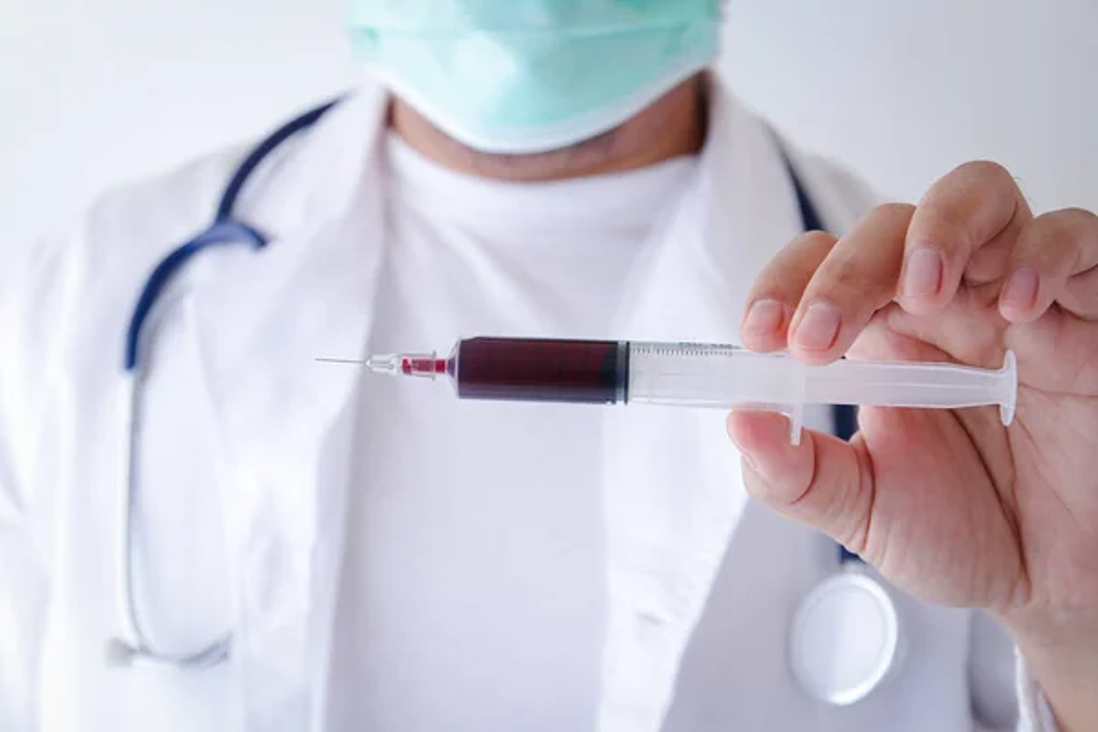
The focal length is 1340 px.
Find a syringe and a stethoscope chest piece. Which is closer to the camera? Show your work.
Syringe: pixel (696, 377), depth ≈ 37.4 cm
Stethoscope chest piece: pixel (844, 639), depth ≈ 45.1 cm
Comparison: 37.4 < 45.1
Answer: syringe
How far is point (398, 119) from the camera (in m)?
0.51
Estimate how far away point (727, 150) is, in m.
0.49
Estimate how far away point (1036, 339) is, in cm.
37.6
